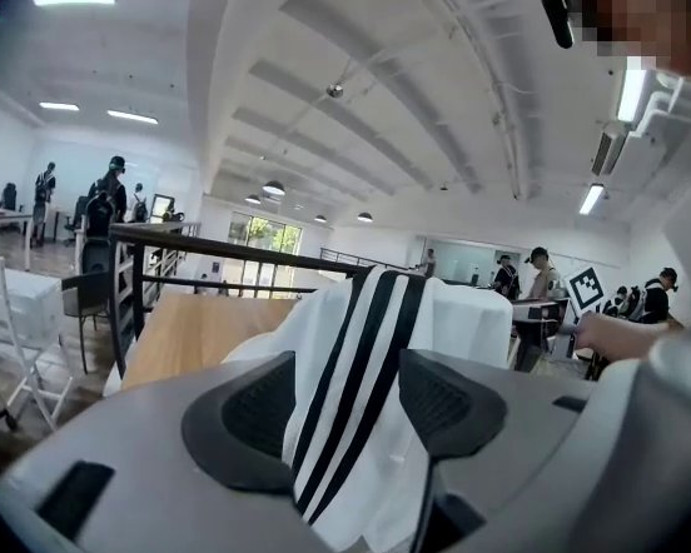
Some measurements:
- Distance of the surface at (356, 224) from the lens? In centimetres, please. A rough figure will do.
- Roughly 697 cm
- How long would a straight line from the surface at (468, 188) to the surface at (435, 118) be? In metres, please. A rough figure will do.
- Roughly 2.70 m
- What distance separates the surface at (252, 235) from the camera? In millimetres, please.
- Roughly 6243 mm
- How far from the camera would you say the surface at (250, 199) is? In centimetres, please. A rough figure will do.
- Roughly 580 cm
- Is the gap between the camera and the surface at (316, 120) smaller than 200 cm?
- No
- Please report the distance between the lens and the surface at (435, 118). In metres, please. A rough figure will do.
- Roughly 2.38 m
